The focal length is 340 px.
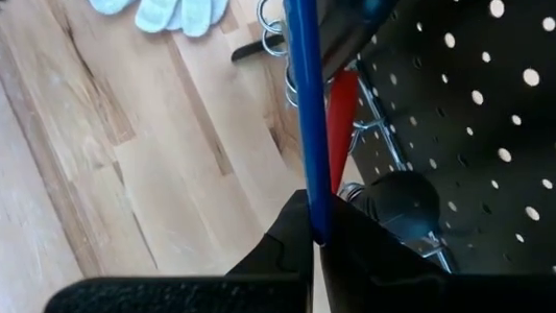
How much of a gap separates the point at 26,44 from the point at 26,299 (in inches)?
8.57

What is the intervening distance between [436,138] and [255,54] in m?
0.196

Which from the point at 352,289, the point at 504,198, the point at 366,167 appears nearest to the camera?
the point at 352,289

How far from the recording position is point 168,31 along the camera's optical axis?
311mm

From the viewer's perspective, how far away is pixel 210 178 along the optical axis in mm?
305

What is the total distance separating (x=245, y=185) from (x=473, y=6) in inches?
8.98

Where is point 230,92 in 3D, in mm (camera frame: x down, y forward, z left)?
(-59, 313, 44)

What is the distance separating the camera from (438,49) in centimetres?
14.5

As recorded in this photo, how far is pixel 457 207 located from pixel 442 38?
92 millimetres

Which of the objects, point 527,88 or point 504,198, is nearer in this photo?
point 527,88

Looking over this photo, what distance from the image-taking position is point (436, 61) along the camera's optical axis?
14.9 centimetres

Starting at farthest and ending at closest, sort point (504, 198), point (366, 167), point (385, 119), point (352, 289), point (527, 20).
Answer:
1. point (366, 167)
2. point (385, 119)
3. point (504, 198)
4. point (527, 20)
5. point (352, 289)

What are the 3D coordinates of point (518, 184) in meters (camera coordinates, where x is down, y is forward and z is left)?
(0.011, 0.134, -0.098)

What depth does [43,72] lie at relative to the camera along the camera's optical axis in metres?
0.297

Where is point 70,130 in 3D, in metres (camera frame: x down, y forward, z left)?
(-0.022, 0.296, 0.181)

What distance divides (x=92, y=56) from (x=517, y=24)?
316mm

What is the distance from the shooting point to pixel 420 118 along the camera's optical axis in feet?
0.585

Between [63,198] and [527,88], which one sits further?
[63,198]

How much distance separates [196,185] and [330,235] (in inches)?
9.30

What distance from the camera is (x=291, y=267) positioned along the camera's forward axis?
0.200 ft

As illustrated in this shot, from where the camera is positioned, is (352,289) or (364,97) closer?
(352,289)

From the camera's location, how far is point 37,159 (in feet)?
0.955

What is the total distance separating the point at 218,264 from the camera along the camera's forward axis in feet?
0.986
